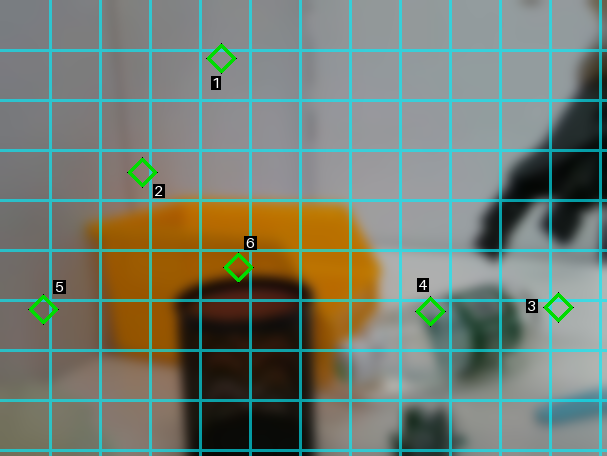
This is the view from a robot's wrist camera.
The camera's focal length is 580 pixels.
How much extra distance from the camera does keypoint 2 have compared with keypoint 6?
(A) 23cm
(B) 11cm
B

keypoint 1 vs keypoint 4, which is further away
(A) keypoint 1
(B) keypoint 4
A

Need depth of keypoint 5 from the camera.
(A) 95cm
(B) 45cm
B

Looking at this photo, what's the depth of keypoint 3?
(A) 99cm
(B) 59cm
B

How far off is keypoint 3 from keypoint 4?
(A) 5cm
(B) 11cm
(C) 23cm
C

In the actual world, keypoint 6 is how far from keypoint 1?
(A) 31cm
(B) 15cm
A

